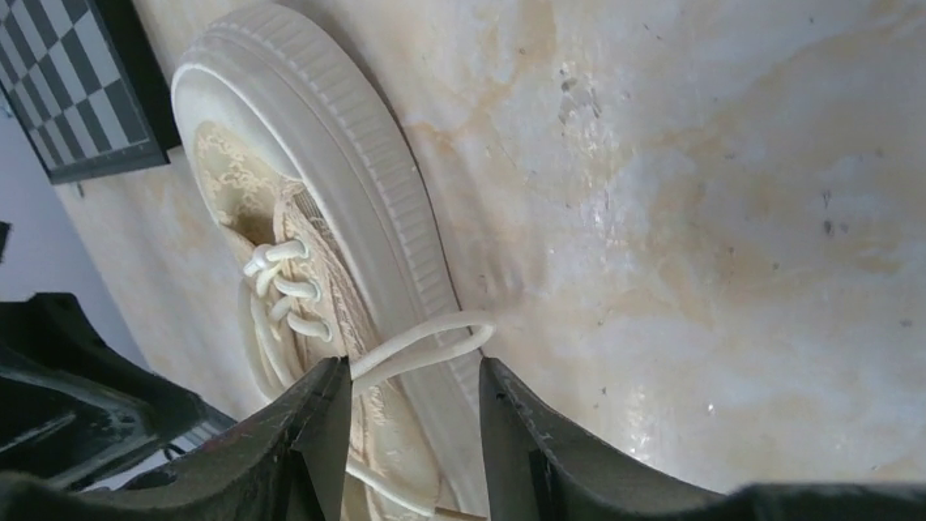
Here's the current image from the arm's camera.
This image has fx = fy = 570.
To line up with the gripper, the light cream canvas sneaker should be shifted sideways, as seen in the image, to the right.
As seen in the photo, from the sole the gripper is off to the right.
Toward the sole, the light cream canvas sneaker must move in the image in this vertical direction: up.
